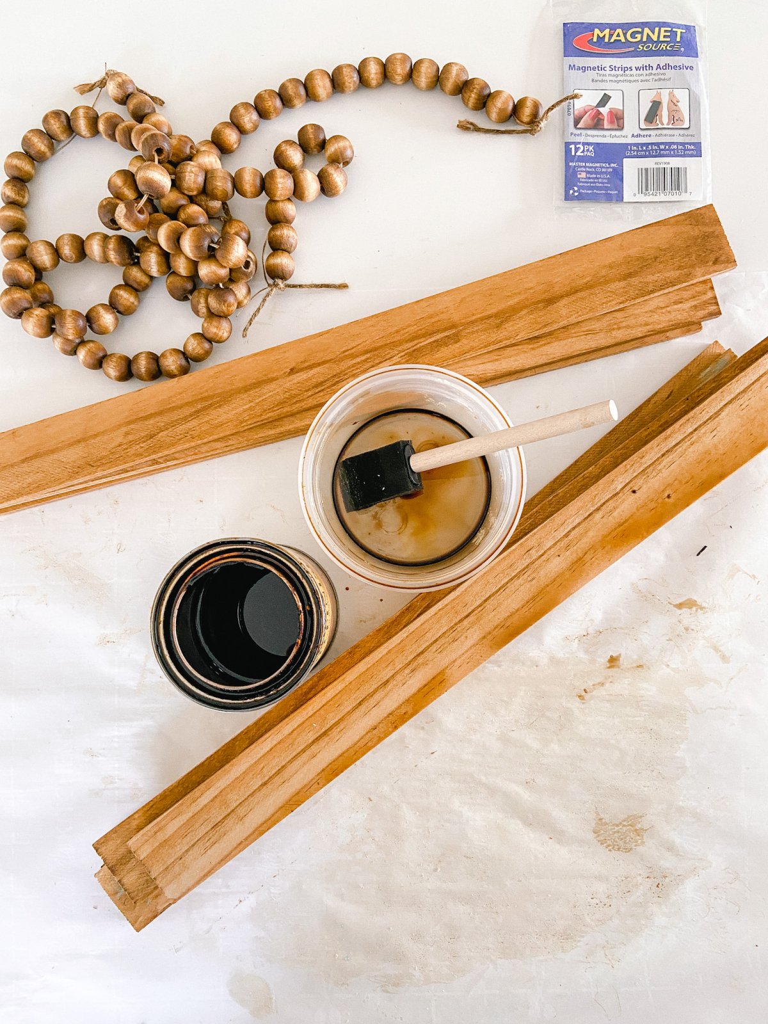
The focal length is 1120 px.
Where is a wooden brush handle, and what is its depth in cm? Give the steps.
Pixel: (515, 436)
Opposite edges: (411, 465), (616, 408)
Size in pixels = √((616 - 411)² + (465 - 408)²) = 213 px
Physical size ≈ 8.5 cm
Depth = focal length · physical size / size in pixels = 1120 · 8.5 / 213 = 44.7 cm
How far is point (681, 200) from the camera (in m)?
0.60
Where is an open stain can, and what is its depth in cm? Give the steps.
Pixel: (242, 622)
Opposite edges: (158, 656), (332, 585)
Size in pixels = √((332 - 158)² + (656 - 585)²) = 188 px
Physical size ≈ 8.9 cm
Depth = focal length · physical size / size in pixels = 1120 · 8.9 / 188 = 53.0 cm
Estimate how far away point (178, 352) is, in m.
0.58
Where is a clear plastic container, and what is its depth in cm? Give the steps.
Pixel: (389, 399)
Opposite edges: (351, 381), (475, 571)
Size in pixels = √((475 - 351)² + (571 - 381)²) = 227 px
Physical size ≈ 10.4 cm
Depth = focal length · physical size / size in pixels = 1120 · 10.4 / 227 = 51.3 cm
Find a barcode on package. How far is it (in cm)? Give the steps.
Pixel: (662, 180)
Opposite edges: (624, 182), (701, 178)
Size in pixels = √((701 - 624)² + (182 - 178)²) = 77 px
Physical size ≈ 4.1 cm
Depth = focal length · physical size / size in pixels = 1120 · 4.1 / 77 = 59.6 cm
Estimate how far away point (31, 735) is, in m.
0.59
